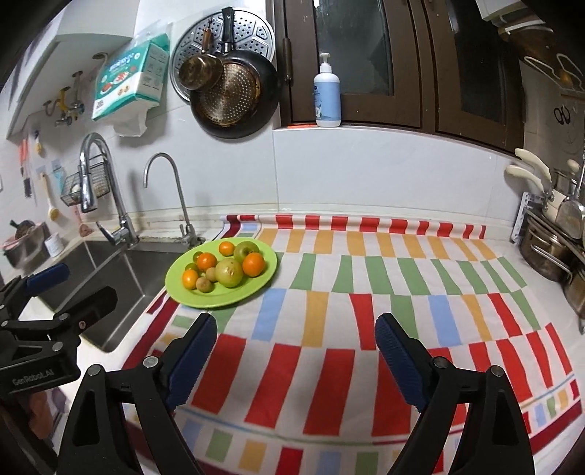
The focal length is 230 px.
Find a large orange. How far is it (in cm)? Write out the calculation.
Location: (252, 266)
Edge pixels: (248, 275), (259, 253)
Size in pixels = √((259 − 248)² + (275 − 253)²) = 25 px
True size ≈ 4.3 cm
Distance = focal length × true size ÷ size in pixels = 230 × 4.3 ÷ 25 = 39.6 cm
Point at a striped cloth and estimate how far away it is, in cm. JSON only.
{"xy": [295, 391], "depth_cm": 22.0}
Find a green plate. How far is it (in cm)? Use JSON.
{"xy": [222, 296], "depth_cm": 35.1}
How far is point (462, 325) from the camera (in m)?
0.27
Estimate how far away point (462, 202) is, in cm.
46.8
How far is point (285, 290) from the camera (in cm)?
37.5
